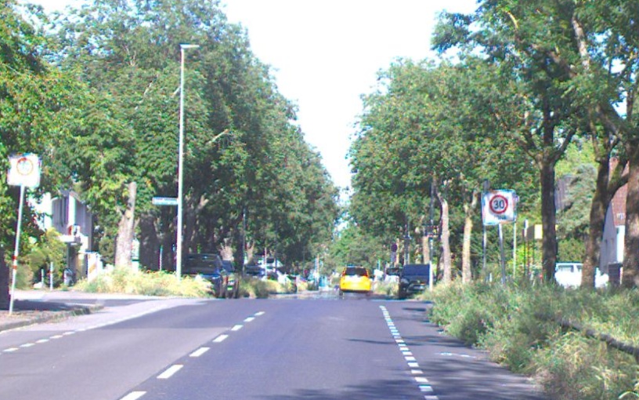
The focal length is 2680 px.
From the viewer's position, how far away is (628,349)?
2752cm

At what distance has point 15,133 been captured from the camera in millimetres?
56273

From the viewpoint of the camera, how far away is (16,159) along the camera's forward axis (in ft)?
186

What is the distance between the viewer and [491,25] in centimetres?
5874

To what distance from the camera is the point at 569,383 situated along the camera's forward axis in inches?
1145

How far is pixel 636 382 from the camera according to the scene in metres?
22.9

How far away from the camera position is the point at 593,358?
2857 centimetres

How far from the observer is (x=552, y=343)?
113ft

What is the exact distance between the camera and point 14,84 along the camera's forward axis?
2215 inches
